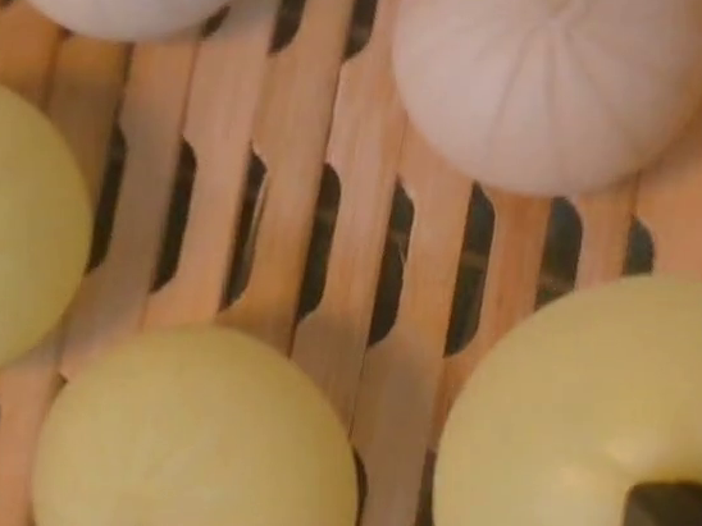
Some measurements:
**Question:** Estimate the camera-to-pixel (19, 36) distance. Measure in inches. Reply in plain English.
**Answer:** I'd say 8.5 inches.

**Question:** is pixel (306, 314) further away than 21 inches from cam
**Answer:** No

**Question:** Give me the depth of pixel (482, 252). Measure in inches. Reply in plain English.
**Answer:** Somewhere near 8.3 inches.

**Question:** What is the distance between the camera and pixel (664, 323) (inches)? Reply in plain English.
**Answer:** 4.6 inches from the camera.

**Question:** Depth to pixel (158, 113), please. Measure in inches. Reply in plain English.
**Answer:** Roughly 8.5 inches.

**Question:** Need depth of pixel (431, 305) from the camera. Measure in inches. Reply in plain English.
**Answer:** 8.3 inches, roughly.

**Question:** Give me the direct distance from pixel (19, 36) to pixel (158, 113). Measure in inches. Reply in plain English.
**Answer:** They're about 1.2 inches apart.

